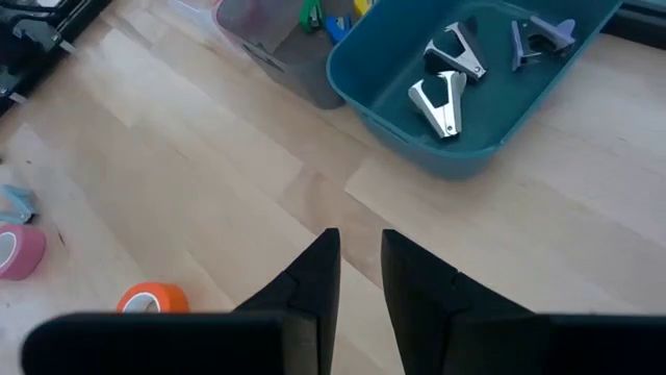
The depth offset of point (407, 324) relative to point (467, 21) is -23.2 cm.
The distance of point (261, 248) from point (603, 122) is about 30.2 cm.
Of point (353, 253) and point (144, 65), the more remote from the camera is point (144, 65).
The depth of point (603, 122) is 26.4 cm.
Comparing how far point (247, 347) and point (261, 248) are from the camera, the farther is point (261, 248).
